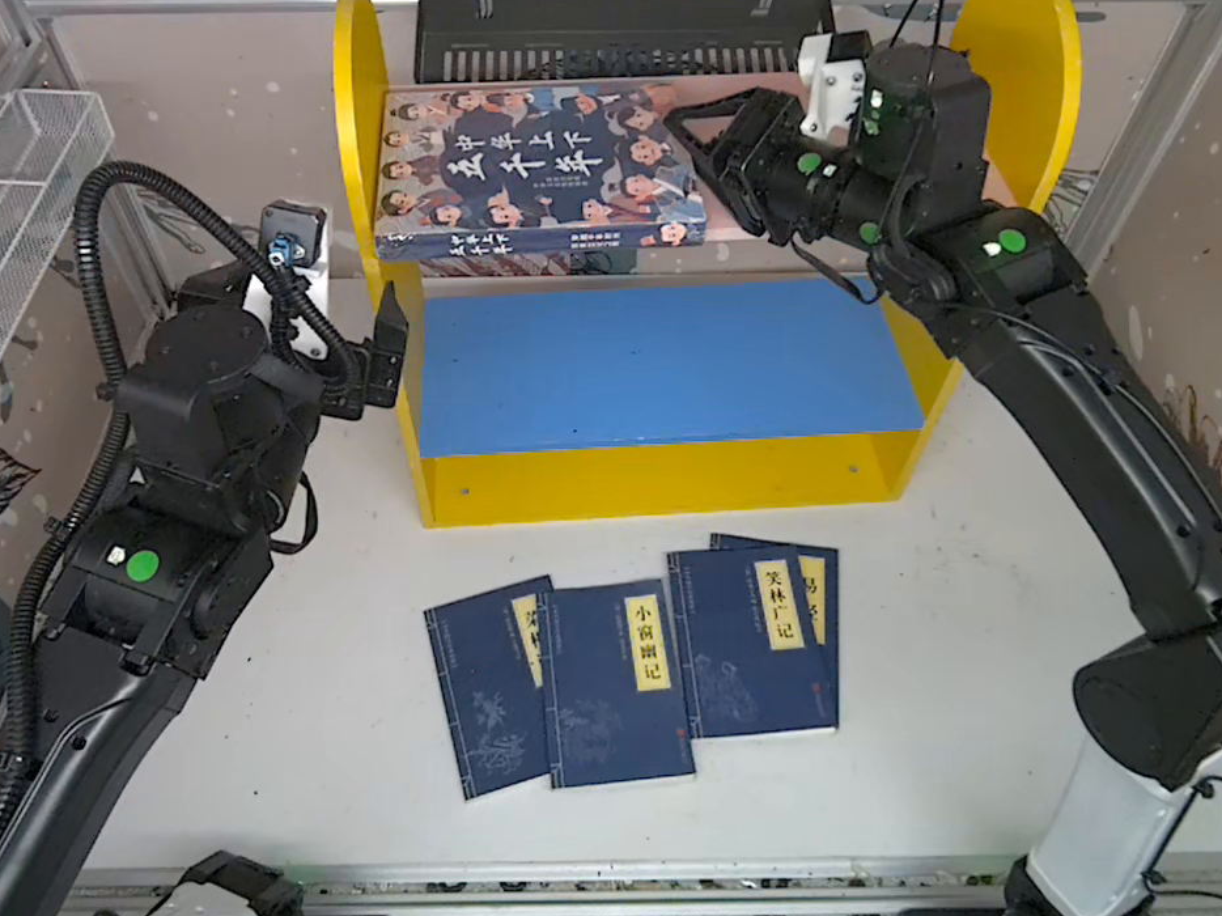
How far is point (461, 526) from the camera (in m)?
0.988
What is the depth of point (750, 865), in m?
0.810
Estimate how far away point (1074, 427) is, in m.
0.497
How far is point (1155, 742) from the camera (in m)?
0.488
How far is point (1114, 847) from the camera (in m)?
0.577
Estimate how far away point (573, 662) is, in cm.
88.8
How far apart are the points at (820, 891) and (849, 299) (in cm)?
52.0
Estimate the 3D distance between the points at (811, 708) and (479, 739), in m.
0.300
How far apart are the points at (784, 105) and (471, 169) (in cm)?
23.2
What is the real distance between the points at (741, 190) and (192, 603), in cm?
41.6
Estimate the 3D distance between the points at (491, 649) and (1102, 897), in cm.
52.0
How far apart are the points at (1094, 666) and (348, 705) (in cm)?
62.5
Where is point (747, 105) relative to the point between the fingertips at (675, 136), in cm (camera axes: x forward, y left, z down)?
-7.6, -3.9, -0.3
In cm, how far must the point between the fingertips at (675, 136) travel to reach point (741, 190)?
10.0
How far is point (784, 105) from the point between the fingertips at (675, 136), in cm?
11.3
